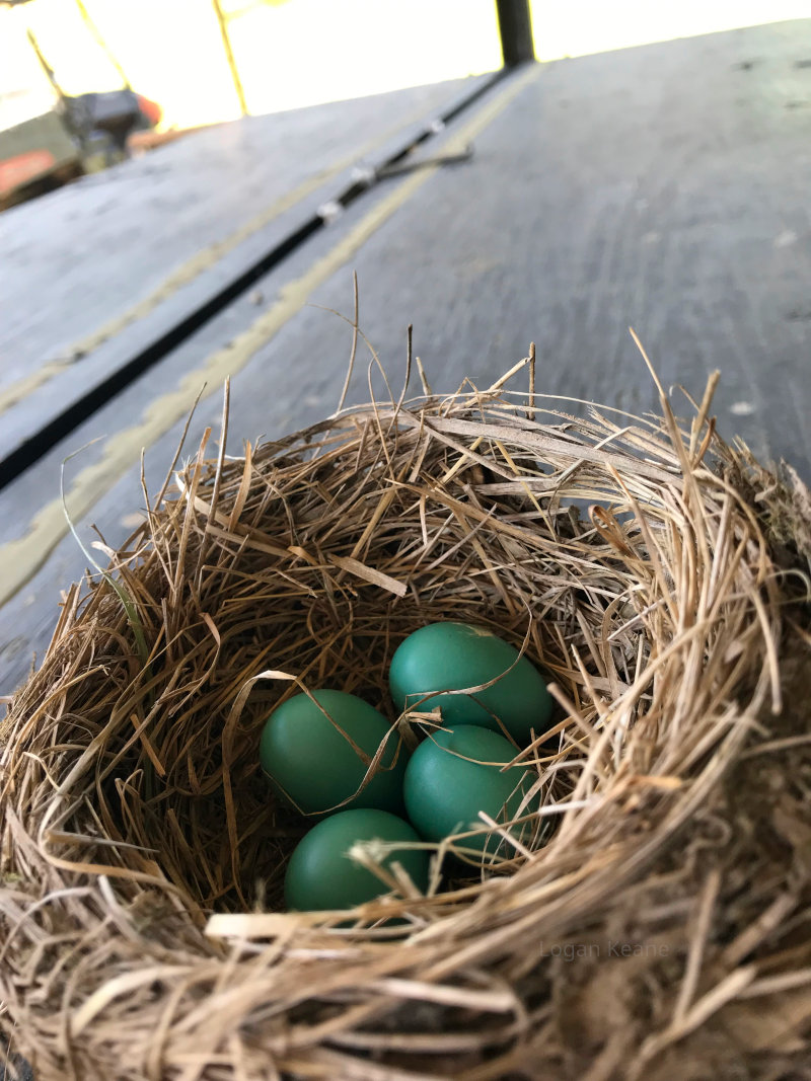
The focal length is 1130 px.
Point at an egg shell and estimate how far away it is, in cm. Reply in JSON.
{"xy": [471, 670], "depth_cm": 18.7}
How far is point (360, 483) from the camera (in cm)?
21.0
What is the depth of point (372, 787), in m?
0.186
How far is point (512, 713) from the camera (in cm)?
18.9
